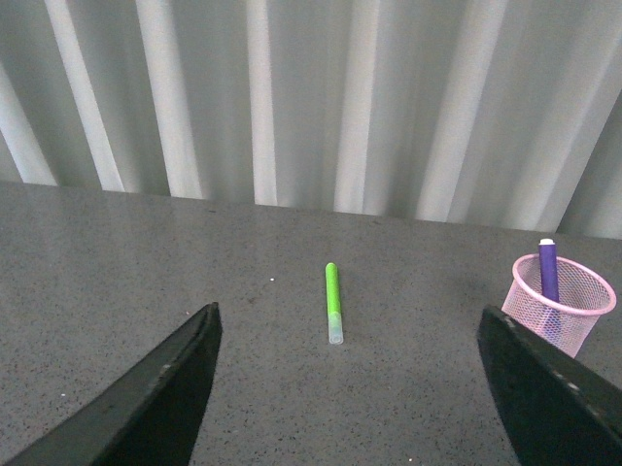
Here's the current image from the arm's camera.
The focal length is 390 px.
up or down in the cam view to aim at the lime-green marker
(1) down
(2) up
1

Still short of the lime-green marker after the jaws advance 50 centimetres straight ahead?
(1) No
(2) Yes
1

